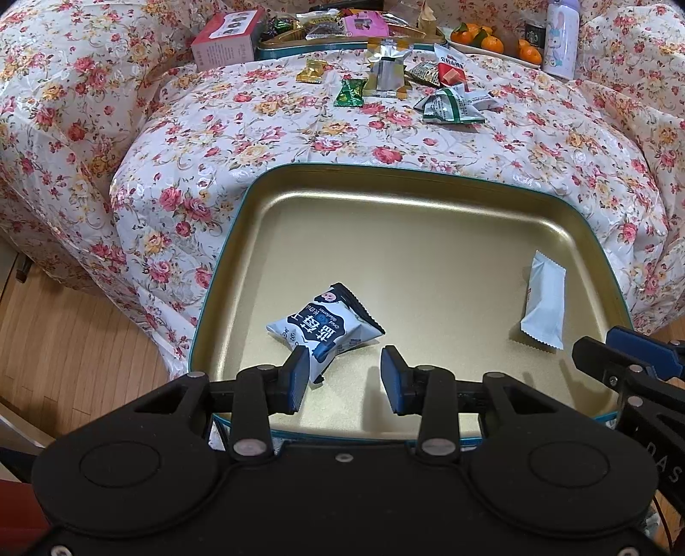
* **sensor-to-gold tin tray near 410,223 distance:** 26.5 cm
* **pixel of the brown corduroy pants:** Brown corduroy pants not visible
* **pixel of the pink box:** 225,41
